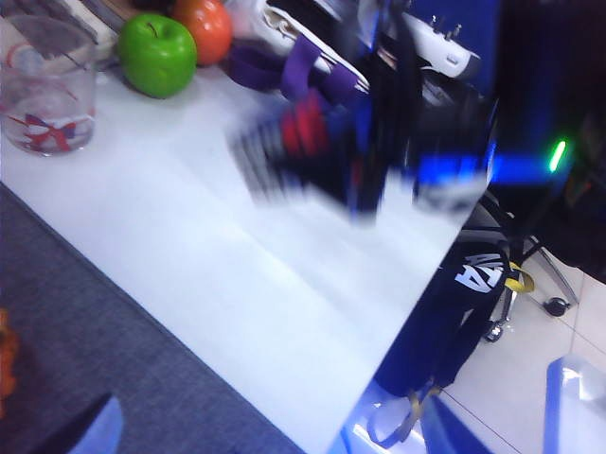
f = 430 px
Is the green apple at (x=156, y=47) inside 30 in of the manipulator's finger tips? Yes.
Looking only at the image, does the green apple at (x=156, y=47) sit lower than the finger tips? No.
